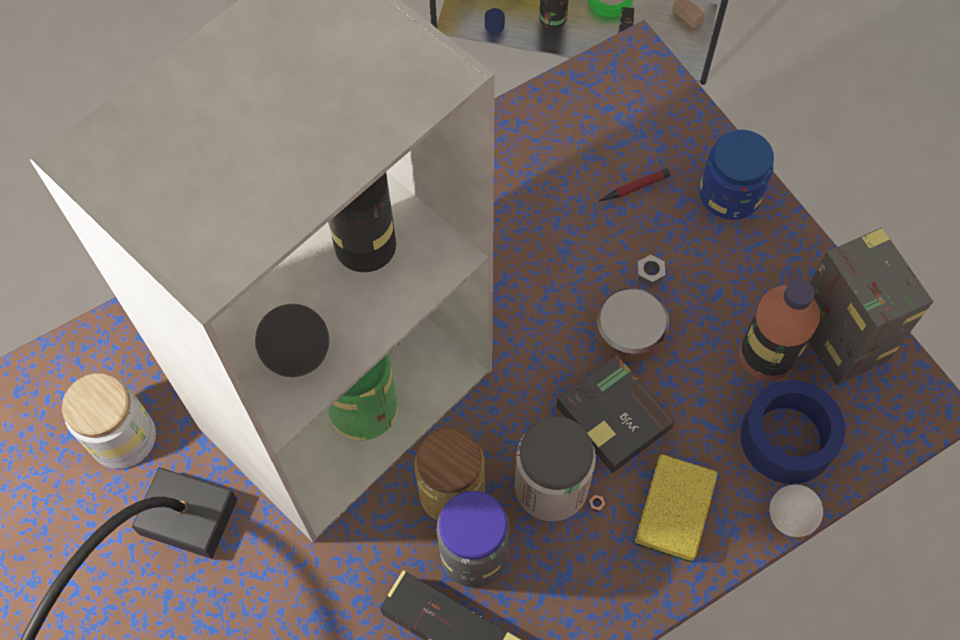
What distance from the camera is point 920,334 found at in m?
2.393

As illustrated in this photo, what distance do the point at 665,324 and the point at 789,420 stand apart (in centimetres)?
18.0

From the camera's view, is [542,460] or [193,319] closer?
[193,319]

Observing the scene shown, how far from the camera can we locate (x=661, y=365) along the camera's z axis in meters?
1.444

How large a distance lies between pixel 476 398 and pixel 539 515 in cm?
16.3

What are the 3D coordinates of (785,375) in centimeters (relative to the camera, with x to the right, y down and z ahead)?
(35.9, 6.5, 143.4)

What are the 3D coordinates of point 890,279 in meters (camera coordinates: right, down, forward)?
(0.439, -0.043, 1.304)

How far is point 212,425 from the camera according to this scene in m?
1.270

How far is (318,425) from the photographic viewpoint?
140.8 centimetres

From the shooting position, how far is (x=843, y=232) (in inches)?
98.02

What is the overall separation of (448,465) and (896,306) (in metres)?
0.502

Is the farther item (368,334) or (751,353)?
(751,353)

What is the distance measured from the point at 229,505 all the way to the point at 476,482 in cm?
28.6

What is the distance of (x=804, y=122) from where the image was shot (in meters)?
2.603

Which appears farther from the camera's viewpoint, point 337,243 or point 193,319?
point 337,243

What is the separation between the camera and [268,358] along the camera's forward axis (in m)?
1.079

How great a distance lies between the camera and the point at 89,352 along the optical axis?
1455 millimetres
